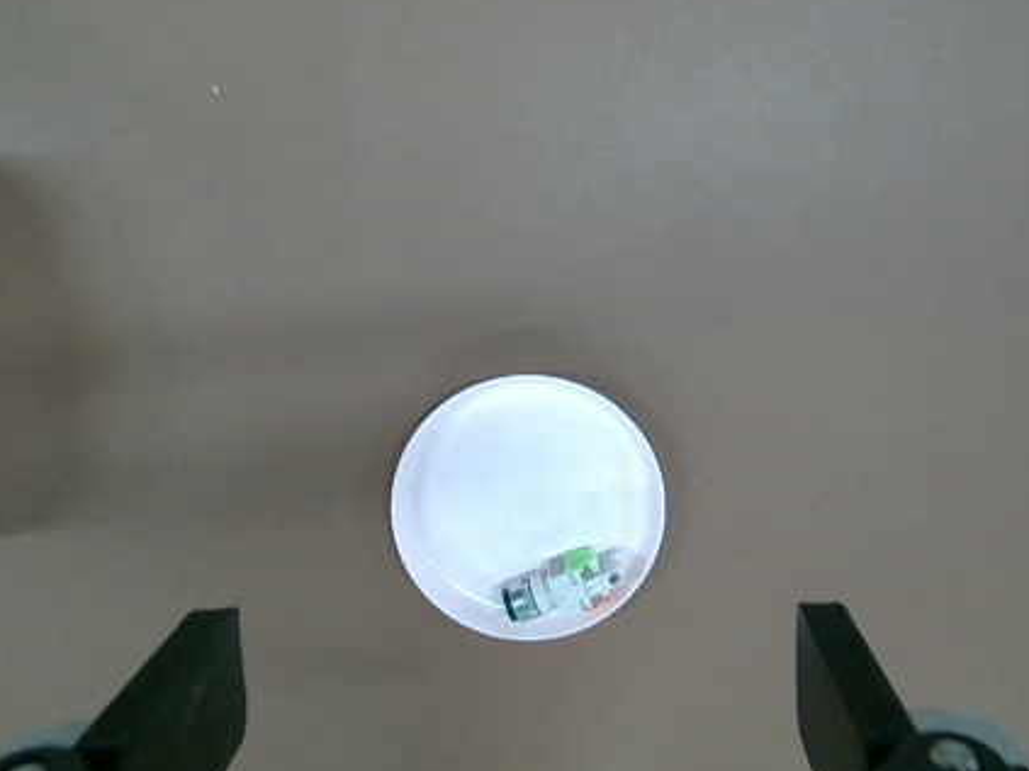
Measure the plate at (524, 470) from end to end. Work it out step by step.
True size ~ 18.5 cm
Endpoints: (392, 508), (665, 508)
Size in the image = 665 - 392 = 273 px
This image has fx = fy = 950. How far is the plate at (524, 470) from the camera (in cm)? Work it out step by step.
Depth = focal length * true size / size in the image = 950 * 18.5 / 273 = 64.4 cm
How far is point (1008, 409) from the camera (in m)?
0.65
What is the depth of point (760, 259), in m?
0.64
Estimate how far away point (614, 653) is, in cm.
66.0
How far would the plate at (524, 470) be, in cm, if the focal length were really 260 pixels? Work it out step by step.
Depth = focal length * true size / size in the image = 260 * 18.5 / 273 = 17.6 cm
